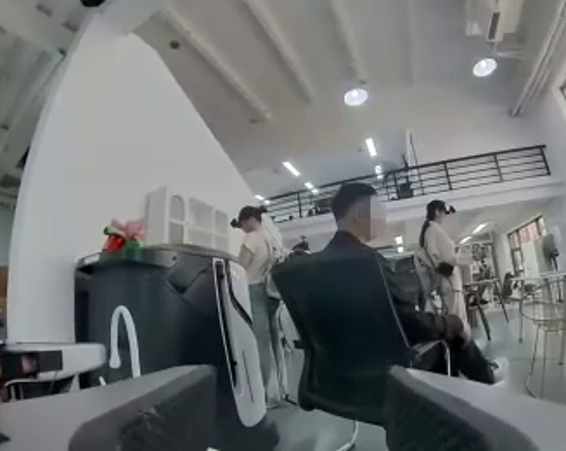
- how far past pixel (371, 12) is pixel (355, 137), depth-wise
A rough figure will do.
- 2.1 metres
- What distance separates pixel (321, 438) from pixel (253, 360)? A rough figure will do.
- 0.7 metres
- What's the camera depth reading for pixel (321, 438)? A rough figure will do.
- 1.2 metres
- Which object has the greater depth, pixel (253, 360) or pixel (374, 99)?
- pixel (374, 99)
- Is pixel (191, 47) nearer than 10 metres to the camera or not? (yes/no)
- yes
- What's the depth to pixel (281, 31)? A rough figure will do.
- 5.1 metres
